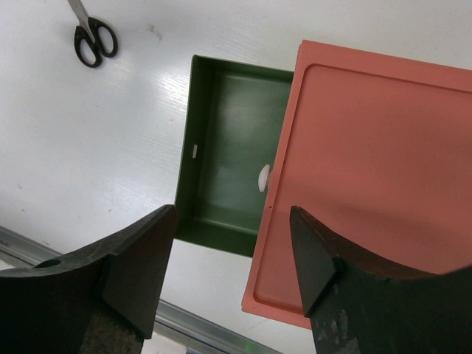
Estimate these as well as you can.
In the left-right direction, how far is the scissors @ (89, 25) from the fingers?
left 21.2 cm

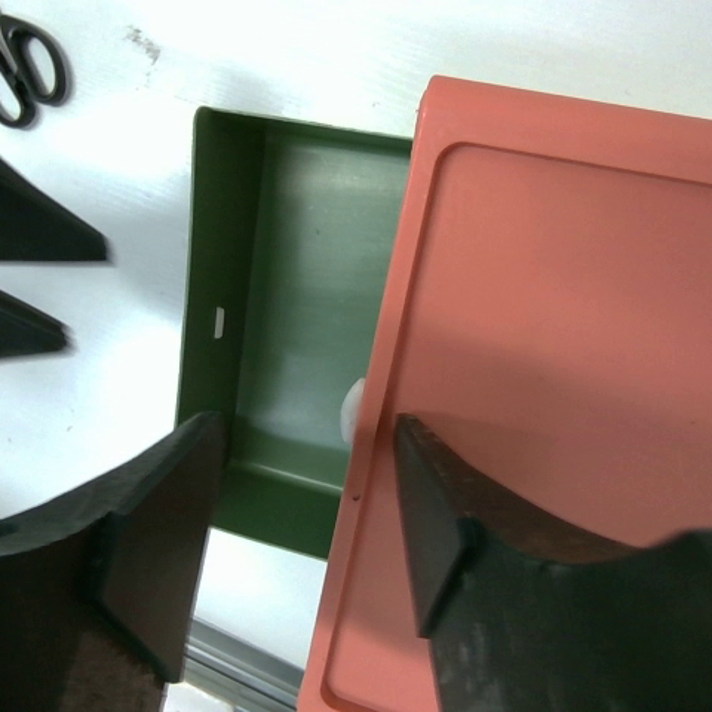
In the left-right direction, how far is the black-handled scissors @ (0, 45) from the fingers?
left 21.0 cm

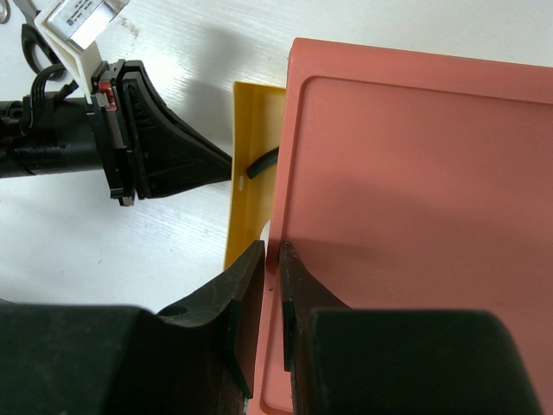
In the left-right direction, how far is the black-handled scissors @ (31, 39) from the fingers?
left 26.3 cm

